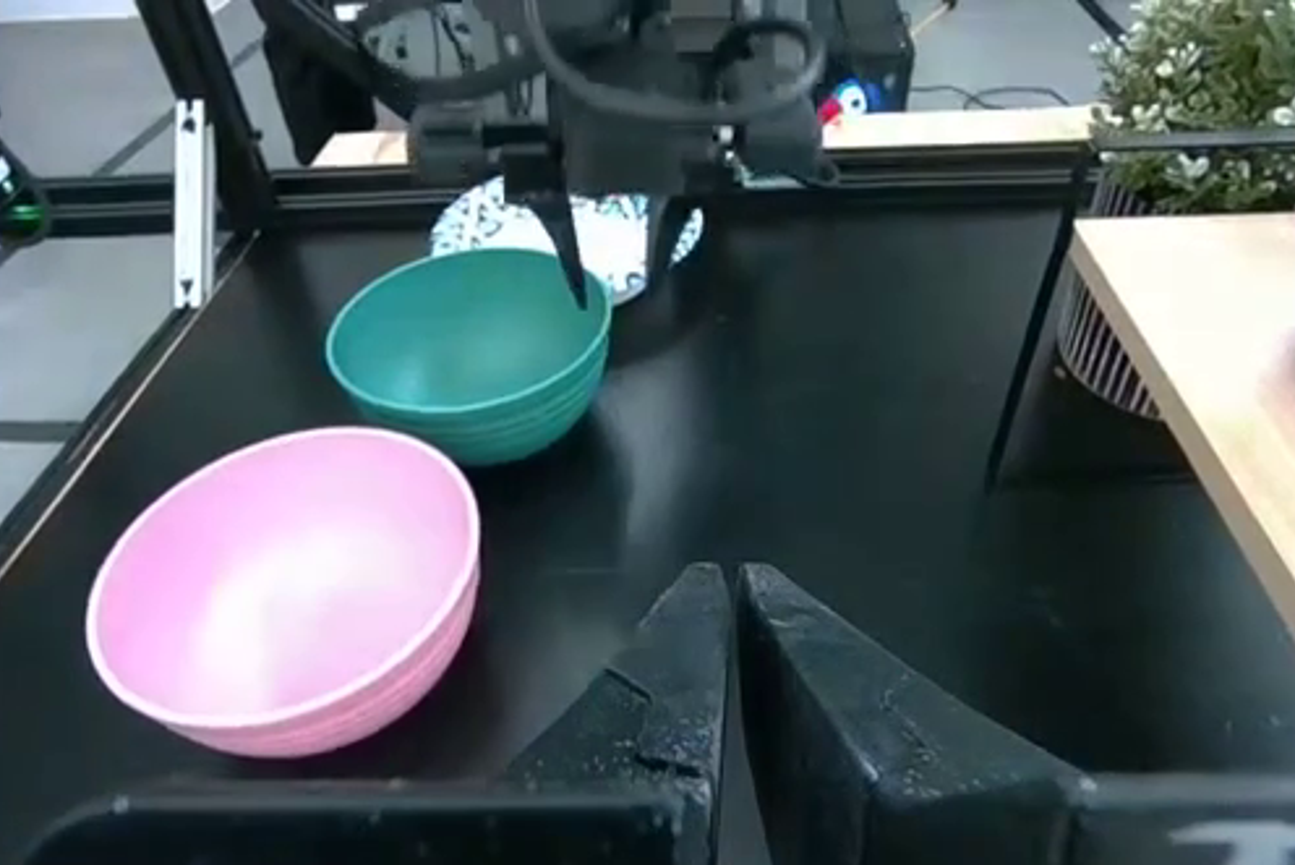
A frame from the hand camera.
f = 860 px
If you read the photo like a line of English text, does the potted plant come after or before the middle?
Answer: After.
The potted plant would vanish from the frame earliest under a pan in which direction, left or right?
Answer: Left.
